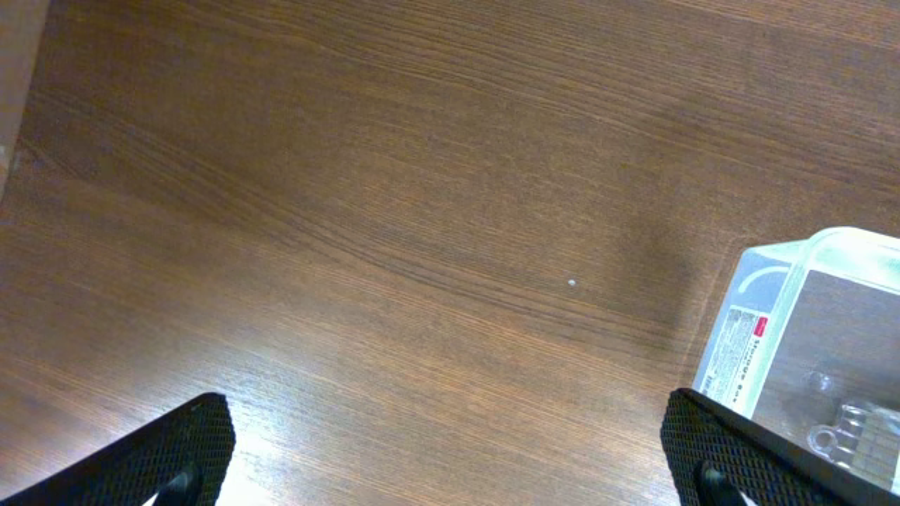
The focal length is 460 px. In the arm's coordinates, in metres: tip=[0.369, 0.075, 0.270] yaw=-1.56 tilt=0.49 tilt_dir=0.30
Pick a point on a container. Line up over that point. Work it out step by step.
Container: pixel (802, 356)
Where the gripper would land: (500, 300)
Offset right in the image ≈ 0.226 m
Offset up in the image ≈ -0.036 m
Image right, in the arm's axes = (cos(yaw), sin(yaw)) = (cos(-1.56), sin(-1.56)) = (0.011, -1.000)
Image up, in the arm's axes = (-sin(yaw), cos(yaw)) = (1.000, 0.011)
Move = offset right · image right + offset up · image up = 0.226 · (0.011, -1.000) + (-0.036) · (1.000, 0.011) = (-0.034, -0.226) m
New position = tip + move = (0.369, 0.075) + (-0.034, -0.226) = (0.335, -0.151) m
Distance to move = √((-0.034)² + (-0.226)²) = 0.229 m
Lined up before moving (within 0.02 m)? 0.229 ≥ 0.02, so no
